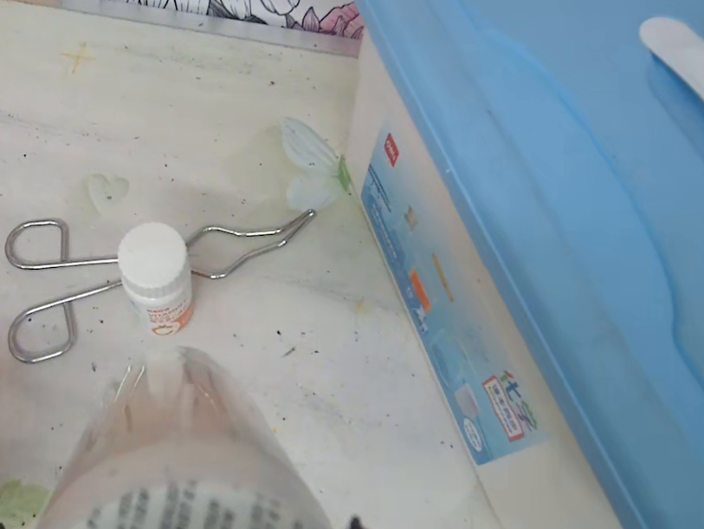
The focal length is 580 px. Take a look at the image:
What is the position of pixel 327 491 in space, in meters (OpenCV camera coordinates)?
(-0.020, 0.131, 0.381)

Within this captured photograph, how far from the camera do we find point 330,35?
0.572 meters

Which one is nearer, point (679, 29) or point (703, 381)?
point (703, 381)

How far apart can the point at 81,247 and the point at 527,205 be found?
304 mm

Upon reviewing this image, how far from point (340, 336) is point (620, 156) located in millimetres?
203

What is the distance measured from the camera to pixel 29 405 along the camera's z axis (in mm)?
353

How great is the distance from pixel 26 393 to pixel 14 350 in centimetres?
2.9

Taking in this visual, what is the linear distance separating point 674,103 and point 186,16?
0.405m

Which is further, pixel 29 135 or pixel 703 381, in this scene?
pixel 29 135

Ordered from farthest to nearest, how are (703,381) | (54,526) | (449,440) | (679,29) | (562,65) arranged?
1. (449,440)
2. (679,29)
3. (562,65)
4. (703,381)
5. (54,526)

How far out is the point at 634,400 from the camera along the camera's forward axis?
244mm

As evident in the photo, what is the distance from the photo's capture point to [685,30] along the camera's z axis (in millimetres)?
330

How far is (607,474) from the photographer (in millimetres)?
241

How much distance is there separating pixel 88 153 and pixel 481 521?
1.215ft

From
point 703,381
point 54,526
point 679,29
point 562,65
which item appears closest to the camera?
point 54,526

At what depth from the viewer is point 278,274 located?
43.4 centimetres

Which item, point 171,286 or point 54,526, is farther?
point 171,286

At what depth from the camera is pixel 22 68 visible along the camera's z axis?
46.0 centimetres

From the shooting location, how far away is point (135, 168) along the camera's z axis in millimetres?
444

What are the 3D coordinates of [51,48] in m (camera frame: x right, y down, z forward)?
(-0.275, -0.186, 0.476)

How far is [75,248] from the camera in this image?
0.404 m

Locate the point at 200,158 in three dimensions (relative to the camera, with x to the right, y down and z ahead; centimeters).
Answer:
(-12.5, -8.1, 46.1)

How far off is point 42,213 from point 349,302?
243 mm
